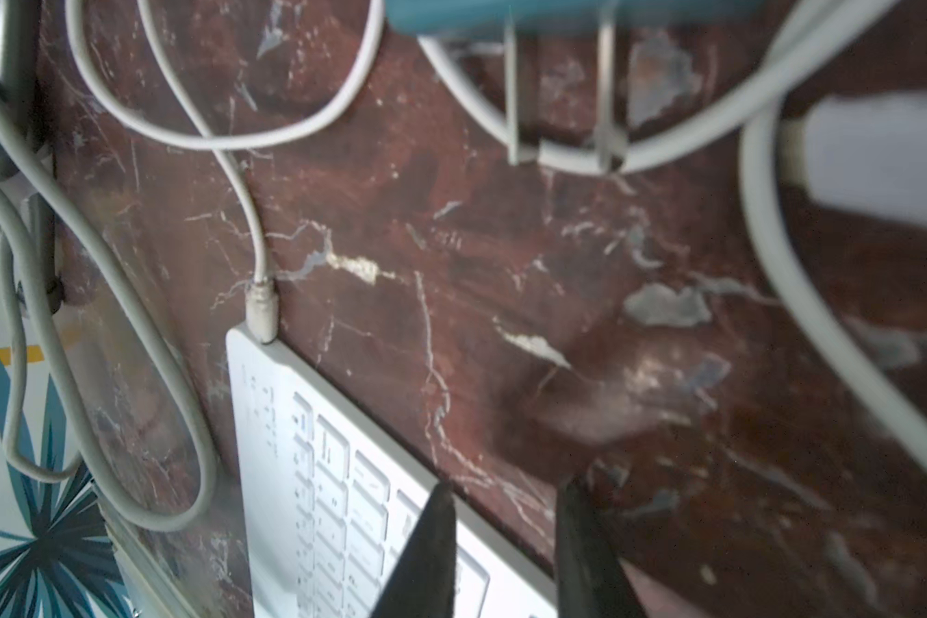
How far back from the lens is the white keyboard located at (334, 486) in metres?

Depth: 0.145 metres.

Is the white plug located at (923, 158) inside 0.05 metres of the manipulator's finger tips?

no

State the lateral offset of the white keyboard located at (334, 486) with respect to the gripper tips. [metres]

I'd say 0.054 metres to the left.

